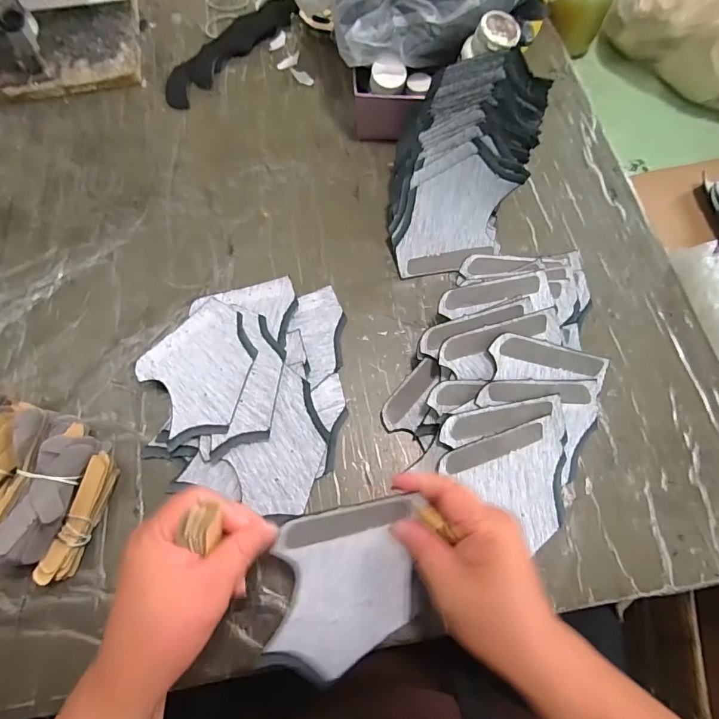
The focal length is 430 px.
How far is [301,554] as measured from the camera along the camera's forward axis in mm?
286

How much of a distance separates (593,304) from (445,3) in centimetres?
32.1

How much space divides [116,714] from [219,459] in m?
0.173

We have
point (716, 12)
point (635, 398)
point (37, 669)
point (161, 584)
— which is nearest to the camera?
point (161, 584)

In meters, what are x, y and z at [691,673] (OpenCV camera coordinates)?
(0.340, 0.322, 0.439)

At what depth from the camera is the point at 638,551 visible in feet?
1.134

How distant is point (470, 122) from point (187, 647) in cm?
45.4

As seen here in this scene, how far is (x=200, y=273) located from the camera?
0.451m

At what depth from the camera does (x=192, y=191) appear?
486mm

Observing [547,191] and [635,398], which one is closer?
[635,398]

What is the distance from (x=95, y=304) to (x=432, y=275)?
346 millimetres

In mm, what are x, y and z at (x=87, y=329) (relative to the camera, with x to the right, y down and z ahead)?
(-272, -30, 428)

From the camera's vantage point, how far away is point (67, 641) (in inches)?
12.84

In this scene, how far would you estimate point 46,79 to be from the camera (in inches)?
20.89

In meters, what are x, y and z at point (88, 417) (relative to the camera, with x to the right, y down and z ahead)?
(-0.248, 0.053, 0.392)

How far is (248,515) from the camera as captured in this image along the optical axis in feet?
0.926

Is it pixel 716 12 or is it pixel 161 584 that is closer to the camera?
pixel 161 584

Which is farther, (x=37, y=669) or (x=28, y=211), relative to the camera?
(x=28, y=211)

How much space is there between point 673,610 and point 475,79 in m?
0.586

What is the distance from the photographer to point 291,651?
0.282m

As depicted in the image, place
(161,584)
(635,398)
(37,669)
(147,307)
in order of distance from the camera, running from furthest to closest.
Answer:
(147,307), (635,398), (37,669), (161,584)

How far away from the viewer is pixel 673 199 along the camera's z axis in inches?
20.73

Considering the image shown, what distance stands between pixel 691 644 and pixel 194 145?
0.774 metres
